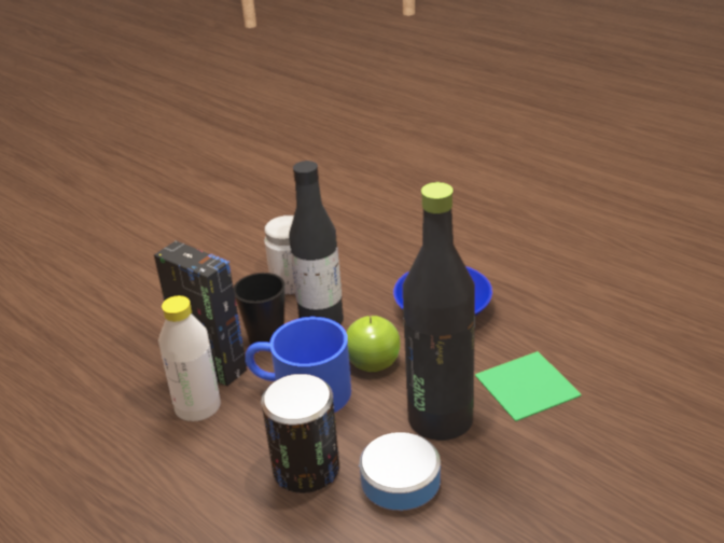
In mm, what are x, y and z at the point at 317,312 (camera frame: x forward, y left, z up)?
(1193, 58, -54)

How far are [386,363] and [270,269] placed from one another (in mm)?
247

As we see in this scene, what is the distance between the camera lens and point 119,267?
137.0 cm

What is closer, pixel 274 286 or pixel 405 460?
pixel 405 460

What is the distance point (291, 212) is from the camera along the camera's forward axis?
1473 millimetres

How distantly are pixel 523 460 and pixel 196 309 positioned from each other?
16.24 inches

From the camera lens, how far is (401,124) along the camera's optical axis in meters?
1.714

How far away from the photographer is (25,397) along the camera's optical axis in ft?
3.746

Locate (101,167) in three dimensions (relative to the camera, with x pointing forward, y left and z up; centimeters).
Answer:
(164.3, 46.4, 18.5)

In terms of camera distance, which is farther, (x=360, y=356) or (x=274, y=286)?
(x=274, y=286)

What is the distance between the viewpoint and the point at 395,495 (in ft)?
3.088

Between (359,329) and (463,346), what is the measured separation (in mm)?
181

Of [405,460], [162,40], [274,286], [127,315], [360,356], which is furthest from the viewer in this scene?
[162,40]

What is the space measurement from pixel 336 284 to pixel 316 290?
3.0 centimetres

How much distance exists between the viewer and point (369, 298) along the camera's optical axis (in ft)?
4.162

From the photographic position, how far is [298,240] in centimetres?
113.7

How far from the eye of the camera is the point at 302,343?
44.28 inches
